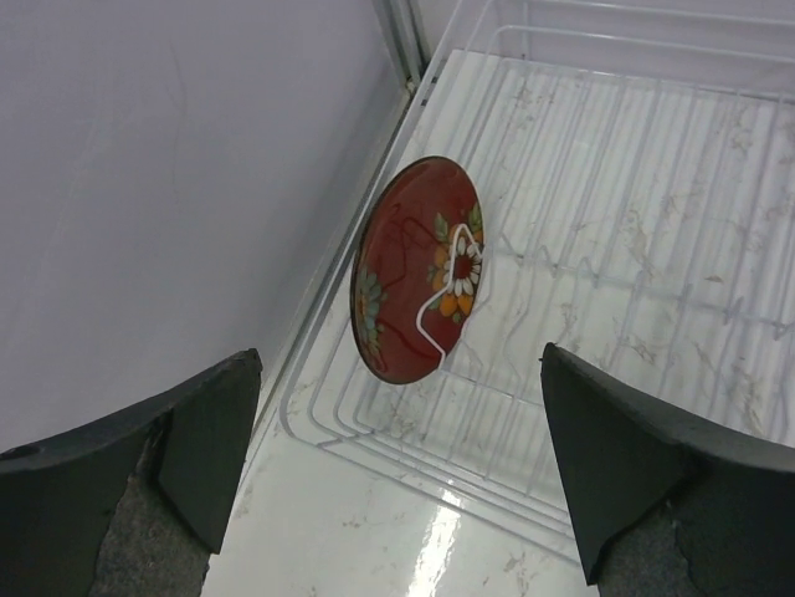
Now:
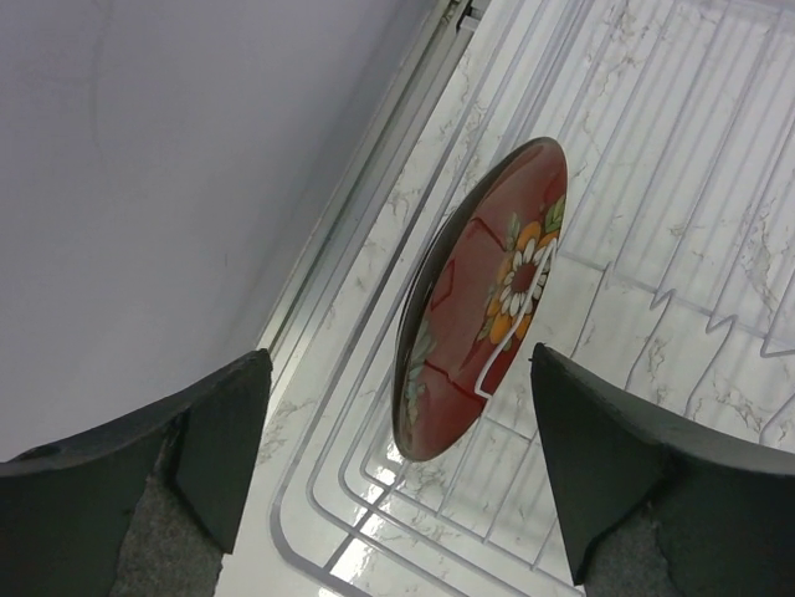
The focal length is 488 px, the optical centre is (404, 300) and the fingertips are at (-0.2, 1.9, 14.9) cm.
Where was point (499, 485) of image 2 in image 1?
[462, 427]
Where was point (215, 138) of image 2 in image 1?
[246, 186]
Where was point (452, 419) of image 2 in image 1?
[412, 372]
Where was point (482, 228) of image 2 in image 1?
[414, 222]
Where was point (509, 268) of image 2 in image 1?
[446, 256]
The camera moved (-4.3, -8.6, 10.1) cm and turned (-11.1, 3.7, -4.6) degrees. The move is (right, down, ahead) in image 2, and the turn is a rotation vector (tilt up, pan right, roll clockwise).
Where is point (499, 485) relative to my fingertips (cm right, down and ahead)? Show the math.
Same point in image 1: (462, 427)
Lens distortion: small
Without the rotation = (462, 427) rotated by (11.1, -3.7, 4.6) degrees = (423, 332)
Parallax in y = 332 − 485 = -153 px
Pixels from centre = 332 − 300 = 32 px
Depth = (focal length × move down − pixels from centre × move ahead) / parallax = (488 × (-8.6) − 32 × 10.1) / (-153) = (-4196.8 − 323.2) / (-153) = -4520 / (-153) = 29.5 cm
Right of the camera = (x − centre x) × depth / focal length = (499 − 404) × 29.5 / 488 = 5.7 cm
Down from the camera = (y − centre y) × depth / focal length = (485 − 300) × 29.5 / 488 = 11.2 cm
From the fingertips = (right, down, depth) − fingertips = (5.7, 11.2, 29.5) − (-0.2, 1.9, 14.9) = (5.9, 9.3, 14.6) cm
Between the fingers? no
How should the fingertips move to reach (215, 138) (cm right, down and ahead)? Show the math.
Same point in image 1: (246, 186)
Lens distortion: small
Without the rotation = (246, 186) rotated by (11.1, -3.7, 4.6) degrees = (212, 61)
Parallax in y = 61 − 138 = -77 px
Pixels from centre = 61 − 300 = -239 px
Depth = (focal length × move down − pixels from centre × move ahead) / parallax = (488 × (-8.6) − (-239) × 10.1) / (-77) = (-4196.8 − (-2413.9)) / (-77) = -1782.9 / (-77) = 23.2 cm
Right of the camera = (x − centre x) × depth / focal length = (215 − 404) × 23.2 / 488 = -9.0 cm
Down from the camera = (y − centre y) × depth / focal length = (138 − 300) × 23.2 / 488 = -7.7 cm
From the fingertips = (right, down, depth) − fingertips = (-9.0, -7.7, 23.2) − (-0.2, 1.9, 14.9) = (-8.8, -9.6, 8.3) cm
Between the fingers? no
